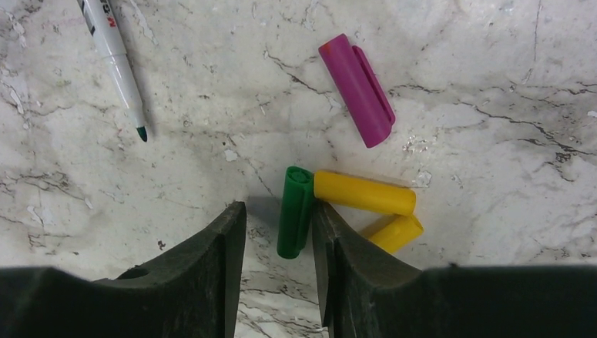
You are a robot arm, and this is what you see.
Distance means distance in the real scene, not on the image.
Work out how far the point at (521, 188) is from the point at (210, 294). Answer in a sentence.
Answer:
distance from the point at (521, 188) to the point at (210, 294) is roughly 0.127 m
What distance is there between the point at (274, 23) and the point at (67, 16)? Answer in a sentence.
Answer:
The estimated distance from the point at (67, 16) to the point at (274, 23) is 0.085 m.
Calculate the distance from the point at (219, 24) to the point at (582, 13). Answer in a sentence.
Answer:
The 3D distance between the point at (219, 24) and the point at (582, 13) comes to 0.125 m.
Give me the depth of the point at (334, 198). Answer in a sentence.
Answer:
The camera is separated from the point at (334, 198) by 0.138 m.
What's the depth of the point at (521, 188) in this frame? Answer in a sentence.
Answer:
The depth of the point at (521, 188) is 0.136 m.
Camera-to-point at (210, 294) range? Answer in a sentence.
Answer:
The distance from the camera to the point at (210, 294) comes out to 0.080 m.
